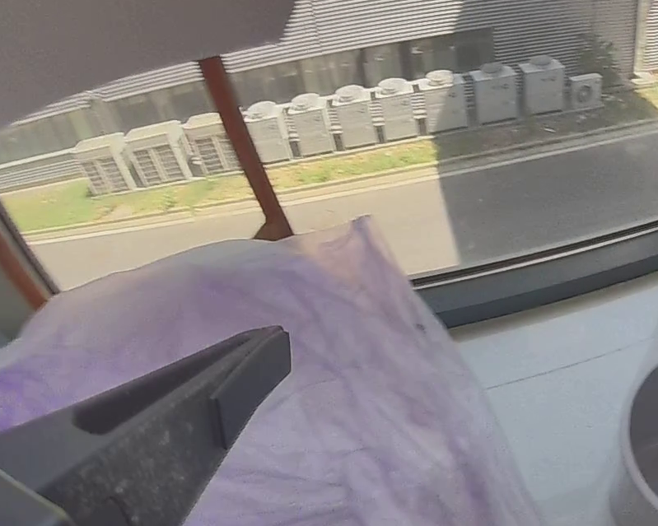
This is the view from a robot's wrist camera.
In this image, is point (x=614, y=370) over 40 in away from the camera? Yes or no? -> No.
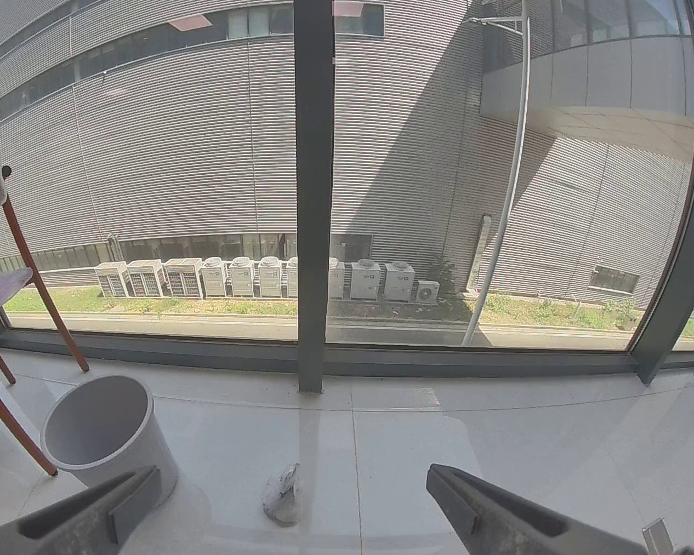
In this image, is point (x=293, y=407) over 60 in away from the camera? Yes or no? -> No.
